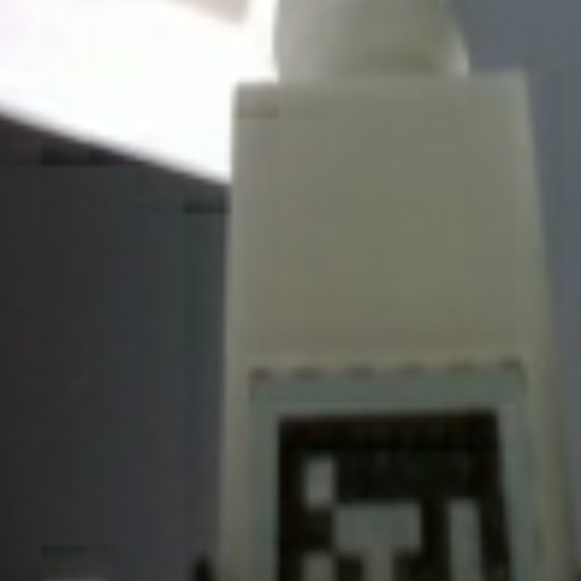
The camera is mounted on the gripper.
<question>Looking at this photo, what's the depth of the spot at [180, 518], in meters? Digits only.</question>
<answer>0.302</answer>
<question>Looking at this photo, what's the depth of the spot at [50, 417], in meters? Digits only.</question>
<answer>0.278</answer>
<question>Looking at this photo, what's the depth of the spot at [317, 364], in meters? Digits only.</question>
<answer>0.078</answer>
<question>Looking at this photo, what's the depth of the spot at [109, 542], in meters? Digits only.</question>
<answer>0.305</answer>
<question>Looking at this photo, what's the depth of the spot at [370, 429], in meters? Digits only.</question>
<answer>0.077</answer>
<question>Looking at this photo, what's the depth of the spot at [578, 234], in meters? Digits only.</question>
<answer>0.255</answer>
